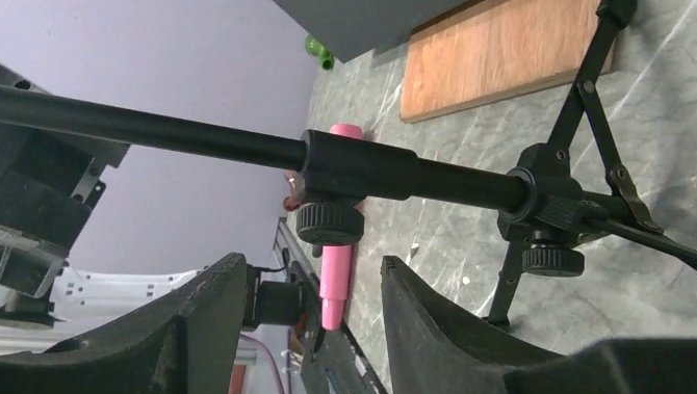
Query: how far away is point <389, 186> from the camera in this shot
[A] 16 centimeters
[B] 33 centimeters
[C] 8 centimeters
Result: A
Query: Out of point <253, 277> and point <93, 149>, which one is the farther away?
[A] point <253, 277>
[B] point <93, 149>
Result: A
Query: Let me check the distance from point <389, 186> to point <288, 0>.
[A] 10 centimeters
[B] 40 centimeters
[C] 20 centimeters
Result: B
Query: Quick one: depth of point <379, 244>?
[A] 80 centimeters
[B] 46 centimeters
Result: B
